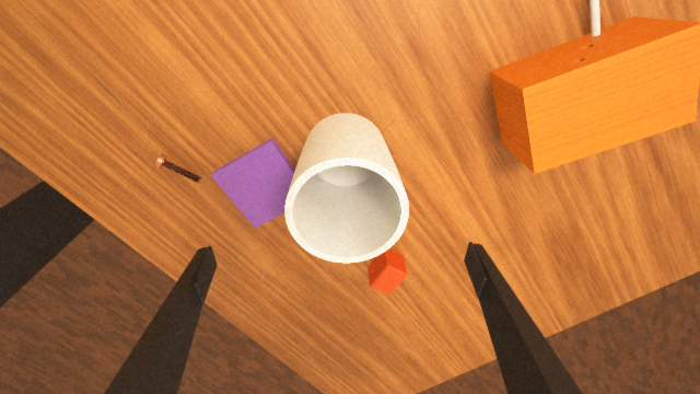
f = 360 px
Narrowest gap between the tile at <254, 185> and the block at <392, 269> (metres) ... 0.086
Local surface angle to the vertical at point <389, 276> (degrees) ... 89
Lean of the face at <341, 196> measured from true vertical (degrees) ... 3
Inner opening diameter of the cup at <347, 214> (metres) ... 0.064
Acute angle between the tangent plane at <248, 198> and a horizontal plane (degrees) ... 0
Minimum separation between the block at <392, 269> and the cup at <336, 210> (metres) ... 0.067
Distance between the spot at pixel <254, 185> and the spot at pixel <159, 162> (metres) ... 0.075
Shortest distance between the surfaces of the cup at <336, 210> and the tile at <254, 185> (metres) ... 0.010
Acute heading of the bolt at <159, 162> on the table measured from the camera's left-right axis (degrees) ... 33
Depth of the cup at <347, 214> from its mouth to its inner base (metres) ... 0.090
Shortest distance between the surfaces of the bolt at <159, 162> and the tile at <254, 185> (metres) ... 0.010
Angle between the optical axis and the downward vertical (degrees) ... 30
